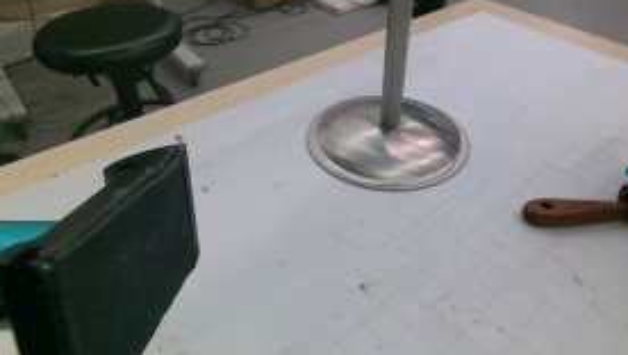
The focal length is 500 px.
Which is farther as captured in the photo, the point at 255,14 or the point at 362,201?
the point at 255,14

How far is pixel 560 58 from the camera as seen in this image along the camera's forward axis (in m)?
0.59

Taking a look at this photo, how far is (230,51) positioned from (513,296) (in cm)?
195.4

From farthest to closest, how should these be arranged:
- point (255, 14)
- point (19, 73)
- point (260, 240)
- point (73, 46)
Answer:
point (255, 14), point (19, 73), point (73, 46), point (260, 240)

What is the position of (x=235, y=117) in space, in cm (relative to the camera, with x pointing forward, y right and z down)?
(49.1, -7.5, -6.0)

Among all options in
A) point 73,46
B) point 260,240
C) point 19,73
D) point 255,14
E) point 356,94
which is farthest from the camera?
point 255,14

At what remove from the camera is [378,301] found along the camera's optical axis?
0.32m

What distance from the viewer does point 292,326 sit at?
0.31 meters

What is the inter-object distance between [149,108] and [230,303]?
1.33 m

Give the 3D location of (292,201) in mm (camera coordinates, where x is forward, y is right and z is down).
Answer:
(396, -16, 18)

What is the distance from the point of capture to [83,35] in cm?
113.3

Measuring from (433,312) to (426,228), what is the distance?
7.4cm

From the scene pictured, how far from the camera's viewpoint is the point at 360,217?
1.248 ft

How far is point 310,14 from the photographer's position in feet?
7.96

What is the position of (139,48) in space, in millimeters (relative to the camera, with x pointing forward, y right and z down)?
(1111, -376, -283)

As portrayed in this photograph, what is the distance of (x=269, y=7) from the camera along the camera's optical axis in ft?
8.17

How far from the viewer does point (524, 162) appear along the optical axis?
0.42m

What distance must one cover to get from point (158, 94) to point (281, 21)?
1.24 m

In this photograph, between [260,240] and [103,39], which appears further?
[103,39]

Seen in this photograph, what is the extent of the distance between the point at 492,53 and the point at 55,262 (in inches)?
24.32

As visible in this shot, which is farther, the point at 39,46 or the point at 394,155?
the point at 39,46

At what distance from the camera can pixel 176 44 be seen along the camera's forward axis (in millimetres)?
1182

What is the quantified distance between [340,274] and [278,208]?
0.08 meters
